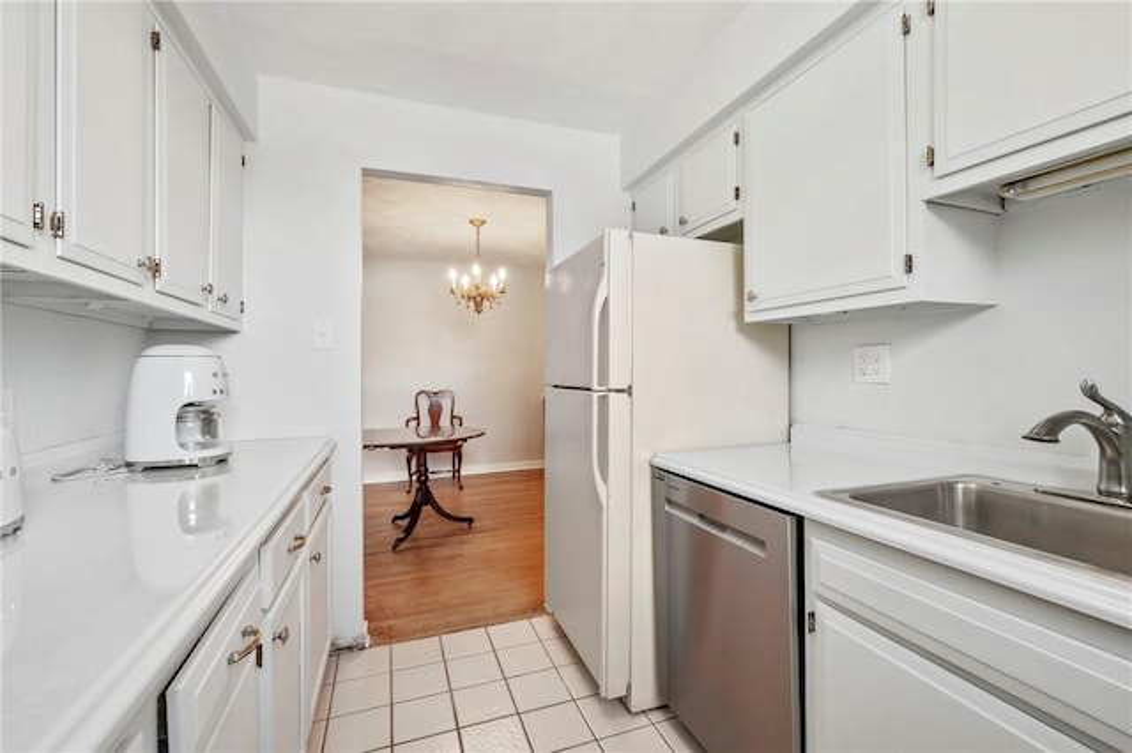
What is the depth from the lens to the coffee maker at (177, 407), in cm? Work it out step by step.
Edges: (177, 344), (177, 466)
Actual size across the view ≈ 33.5 cm
Size in pixels = 466 − 344 = 122 px
Focal length ≈ 500 px
Depth = focal length × actual size ÷ size in pixels = 500 × 33.5 ÷ 122 = 137.3 cm
